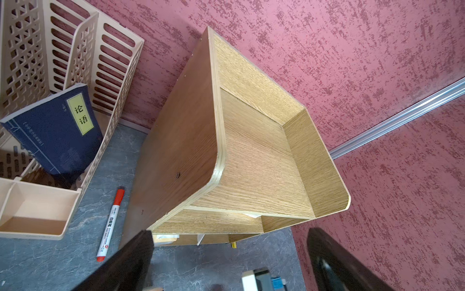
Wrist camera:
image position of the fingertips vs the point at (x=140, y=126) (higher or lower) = lower
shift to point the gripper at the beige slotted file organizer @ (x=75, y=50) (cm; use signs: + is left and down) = [27, -10]
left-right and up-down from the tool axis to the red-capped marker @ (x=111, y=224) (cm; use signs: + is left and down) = [28, 24]
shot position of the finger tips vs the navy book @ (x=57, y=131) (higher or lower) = lower
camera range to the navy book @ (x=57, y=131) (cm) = 31
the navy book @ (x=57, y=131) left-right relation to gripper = left
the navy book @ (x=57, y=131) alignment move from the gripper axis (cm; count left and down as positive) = [33, 3]
